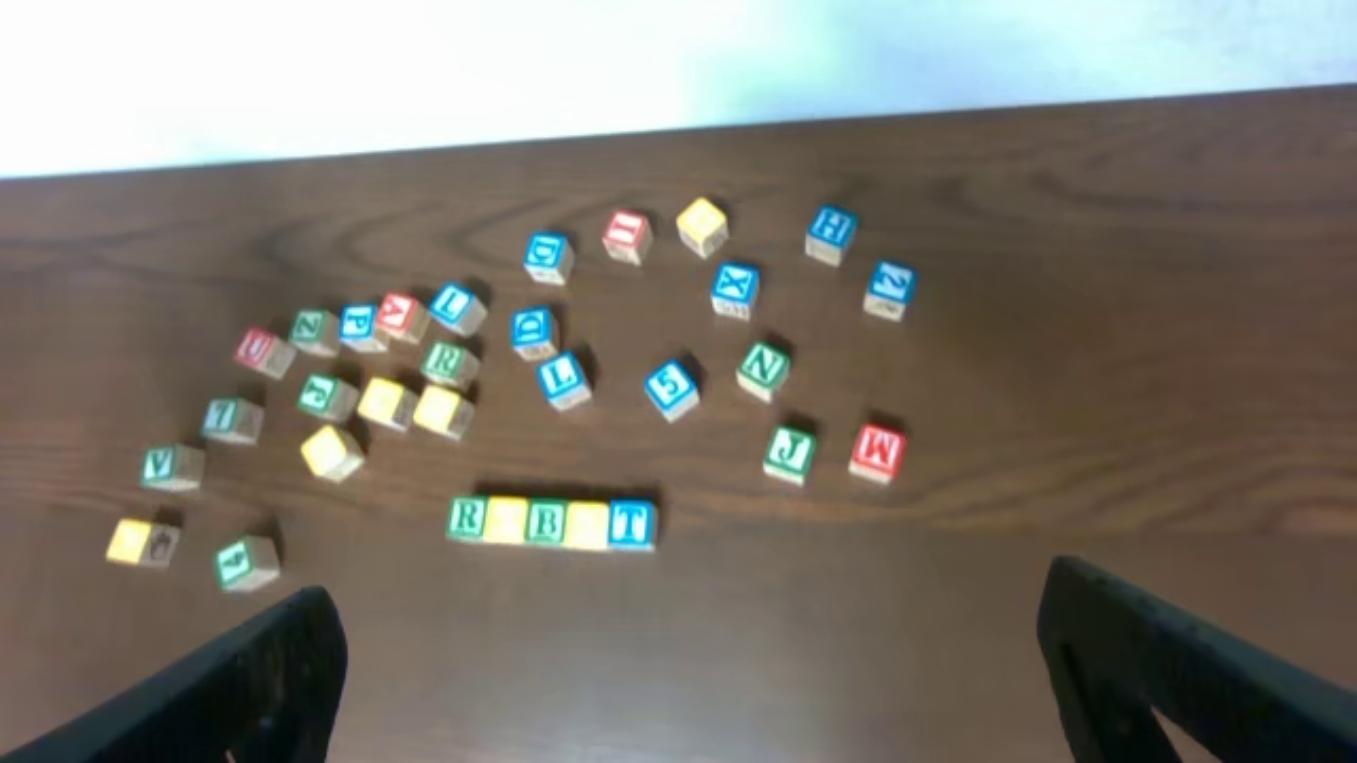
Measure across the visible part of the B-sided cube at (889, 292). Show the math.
Real size ≈ 4.1 cm
Endpoints: (881, 317), (898, 265)
Size in the image = √((898 - 881)² + (317 - 265)²) = 55 px
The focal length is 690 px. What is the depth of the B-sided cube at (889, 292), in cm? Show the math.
Depth = focal length · real size / size in the image = 690 · 4.1 / 55 = 51.4 cm
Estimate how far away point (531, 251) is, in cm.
56.9
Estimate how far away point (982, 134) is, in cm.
57.7
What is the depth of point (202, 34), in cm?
54.6
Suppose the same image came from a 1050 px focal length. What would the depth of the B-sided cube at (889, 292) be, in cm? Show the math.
Depth = focal length · real size / size in the image = 1050 · 4.1 / 55 = 78.3 cm
